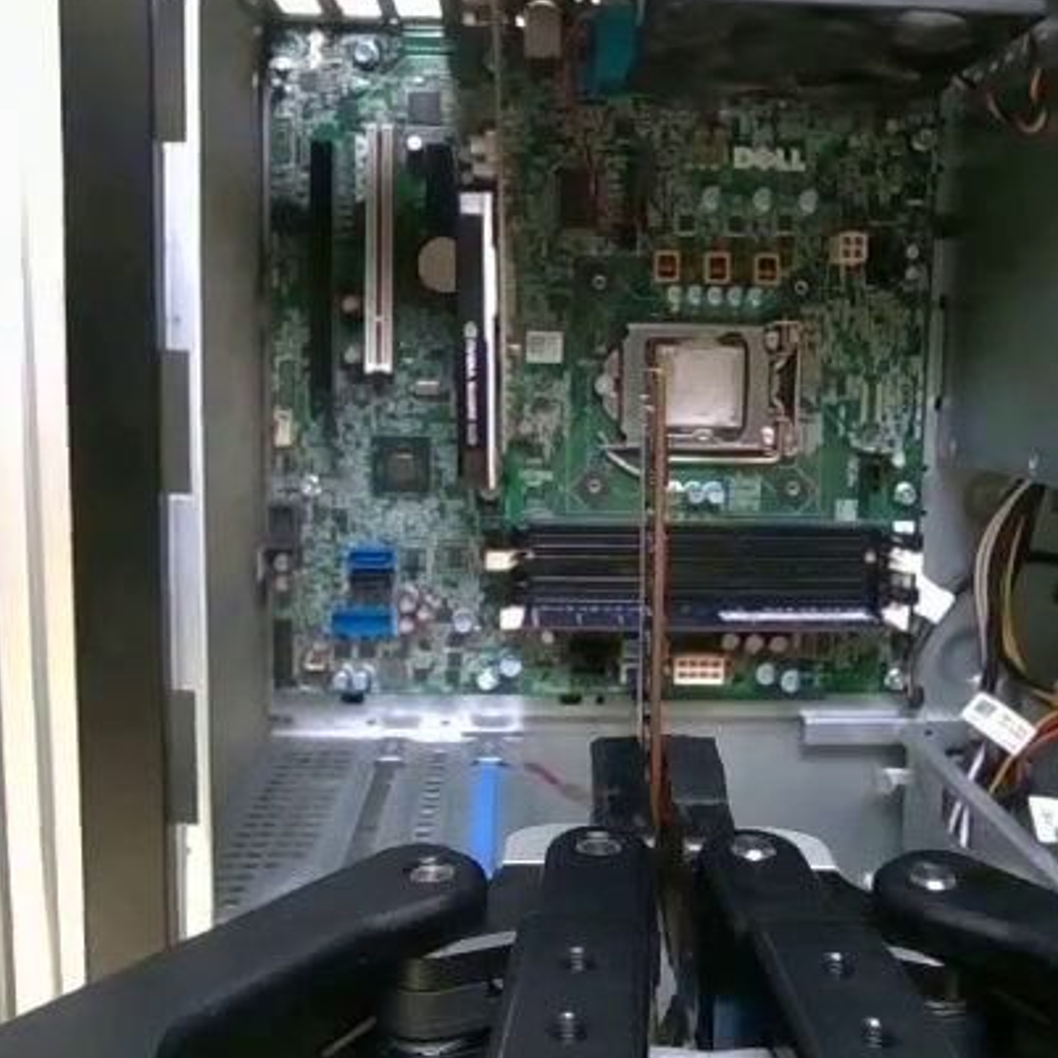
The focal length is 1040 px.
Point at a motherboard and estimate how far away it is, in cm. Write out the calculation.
Location: (738, 243)
Edges: (268, 361), (923, 370)
Size in pixels = sqrt((923 - 268)**2 + (370 - 361)**2) = 655 px
Real size ~ 24.3 cm
Depth = focal length * real size / size in pixels = 1040 * 24.3 / 655 = 38.6 cm
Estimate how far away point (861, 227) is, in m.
0.385
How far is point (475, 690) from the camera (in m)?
0.397
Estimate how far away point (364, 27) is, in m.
0.370
